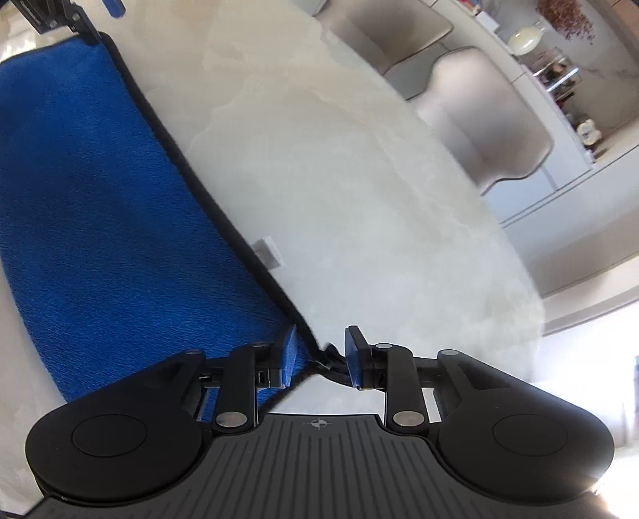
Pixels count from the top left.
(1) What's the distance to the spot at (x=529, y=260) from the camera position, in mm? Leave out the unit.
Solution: 1014
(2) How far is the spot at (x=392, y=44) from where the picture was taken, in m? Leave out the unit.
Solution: 0.747
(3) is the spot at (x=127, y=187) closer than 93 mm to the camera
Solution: no
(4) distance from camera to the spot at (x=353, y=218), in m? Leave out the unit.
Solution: 0.228
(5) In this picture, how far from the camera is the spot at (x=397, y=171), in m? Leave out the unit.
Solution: 0.287
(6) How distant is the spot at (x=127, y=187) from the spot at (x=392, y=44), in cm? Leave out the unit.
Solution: 94.7
